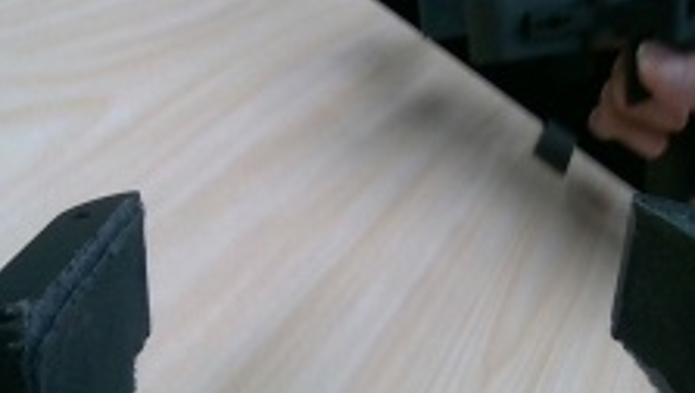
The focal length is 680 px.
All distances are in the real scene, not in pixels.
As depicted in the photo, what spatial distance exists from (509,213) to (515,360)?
0.278 feet

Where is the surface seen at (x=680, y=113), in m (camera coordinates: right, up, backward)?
(0.140, 0.035, -0.288)

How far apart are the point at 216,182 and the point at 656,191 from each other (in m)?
0.21

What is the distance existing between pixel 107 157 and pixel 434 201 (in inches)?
5.49

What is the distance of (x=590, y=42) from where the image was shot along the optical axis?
0.803 feet

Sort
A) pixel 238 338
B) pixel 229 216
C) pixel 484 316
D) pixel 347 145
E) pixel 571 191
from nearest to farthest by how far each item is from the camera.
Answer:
pixel 238 338, pixel 229 216, pixel 484 316, pixel 347 145, pixel 571 191

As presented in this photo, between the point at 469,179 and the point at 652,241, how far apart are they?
231mm

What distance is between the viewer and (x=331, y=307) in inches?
9.06

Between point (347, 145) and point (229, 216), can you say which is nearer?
point (229, 216)

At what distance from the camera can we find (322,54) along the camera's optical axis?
341 millimetres

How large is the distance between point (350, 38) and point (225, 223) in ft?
0.55

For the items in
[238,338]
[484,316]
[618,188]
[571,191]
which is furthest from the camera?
[618,188]

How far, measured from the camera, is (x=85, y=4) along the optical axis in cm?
28.1

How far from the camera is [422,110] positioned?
0.35 metres

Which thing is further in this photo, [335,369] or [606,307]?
[606,307]

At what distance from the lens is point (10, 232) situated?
0.632ft

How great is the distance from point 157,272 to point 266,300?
36 mm

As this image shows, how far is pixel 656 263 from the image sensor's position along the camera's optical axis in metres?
0.09

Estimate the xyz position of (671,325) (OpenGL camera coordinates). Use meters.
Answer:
(0.042, -0.017, -0.090)

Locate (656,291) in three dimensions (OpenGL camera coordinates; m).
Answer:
(0.042, -0.013, -0.093)

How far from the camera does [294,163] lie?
0.27 m

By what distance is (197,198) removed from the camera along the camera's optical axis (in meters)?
0.24
